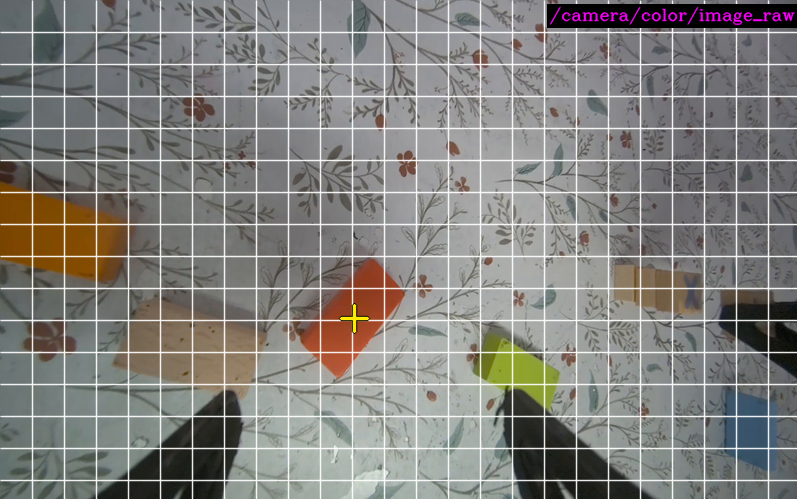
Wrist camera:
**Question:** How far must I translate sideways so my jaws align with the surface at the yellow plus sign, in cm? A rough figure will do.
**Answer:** left: 1 cm

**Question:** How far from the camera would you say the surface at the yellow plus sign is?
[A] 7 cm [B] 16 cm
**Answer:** B

